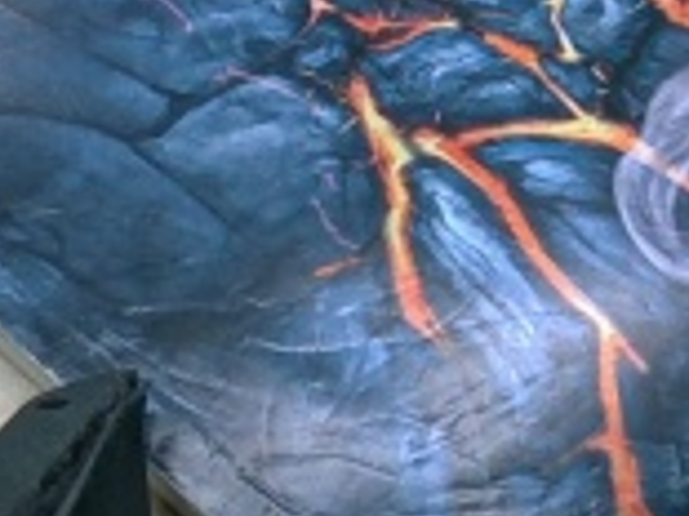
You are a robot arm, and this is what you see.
Q: What depth would a depth sensor at the camera report for the cover @ x=446, y=166? Roughly is fine.
A: Approximately 118 mm.
Q: Give me the direct distance from the spot at x=535, y=144 to the cover @ x=446, y=166. Roughly is fine.
A: Approximately 13 mm.
Q: quick check: the spot at x=646, y=433 or the spot at x=548, y=175 closer to cam?
A: The spot at x=646, y=433.
